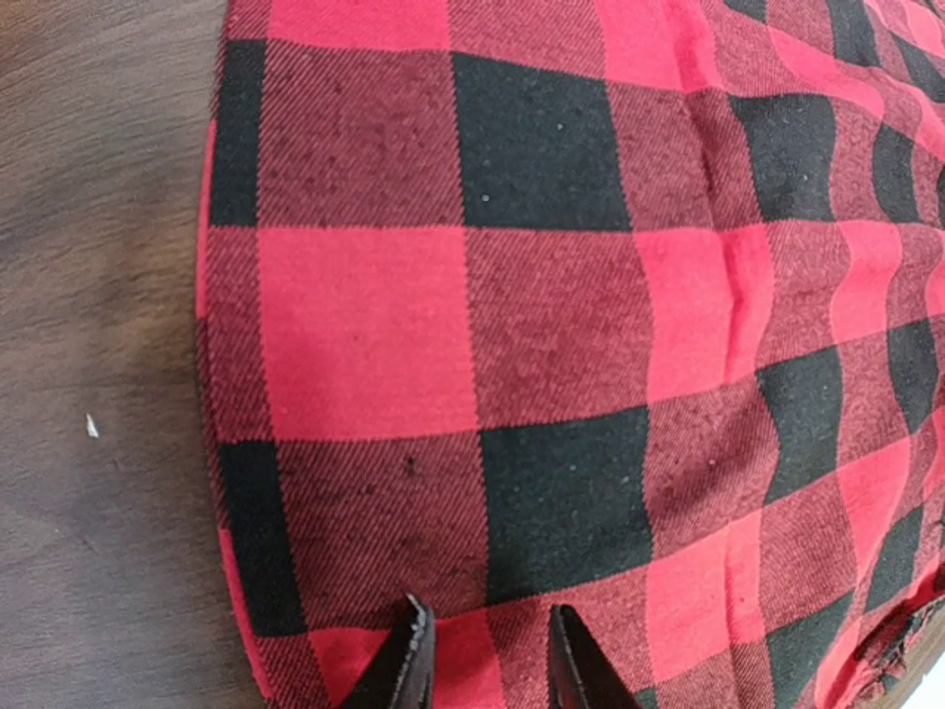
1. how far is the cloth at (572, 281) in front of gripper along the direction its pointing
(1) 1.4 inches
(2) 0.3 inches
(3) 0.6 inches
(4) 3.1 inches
1
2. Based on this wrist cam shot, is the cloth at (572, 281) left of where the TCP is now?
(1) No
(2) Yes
1
